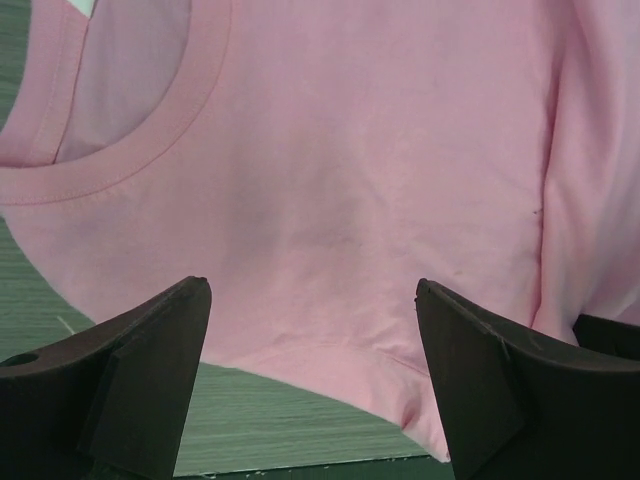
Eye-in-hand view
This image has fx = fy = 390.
The depth at the pink cloth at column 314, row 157 is 22 centimetres.
